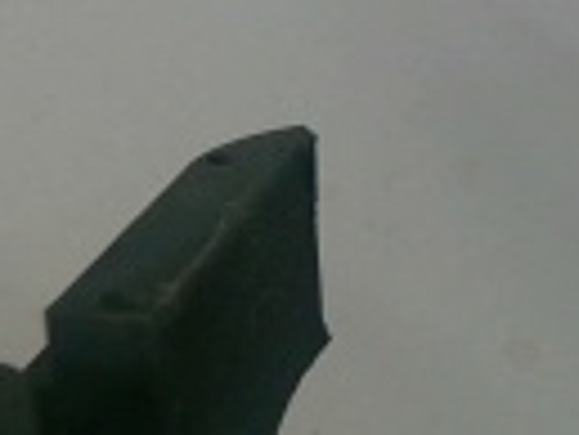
How far into the scene is the point at column 163, row 100, counting from the camera in cm?
=> 25.0 cm
Which would the camera see as farther away: the point at column 69, row 374 or the point at column 370, row 195?
=> the point at column 370, row 195
the depth at the point at column 509, row 235 in cm?
=> 23.0 cm
Looking at this photo, what's the depth of the point at column 6, row 235 in cm?
=> 25.4 cm
From this vantage point, how far off is the point at column 65, row 266 in cm?
=> 25.0 cm
Depth estimate for the point at column 105, row 47, please. In cm, please.
=> 25.4 cm
how far the point at column 6, row 235 from the point at column 65, row 266
In cm, please.
=> 1.6 cm
